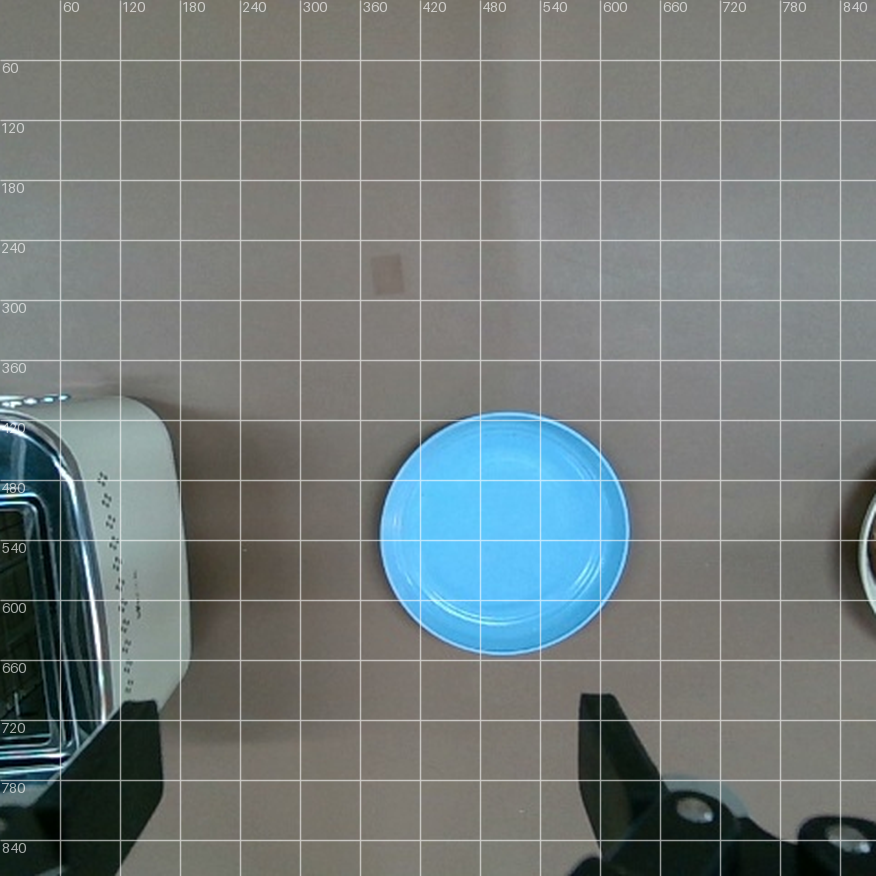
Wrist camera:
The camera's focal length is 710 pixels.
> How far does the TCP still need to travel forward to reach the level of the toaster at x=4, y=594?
The fingertips would come level with the toaster at x=4, y=594 after a forward move of 255 mm.
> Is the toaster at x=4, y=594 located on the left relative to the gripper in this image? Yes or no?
yes
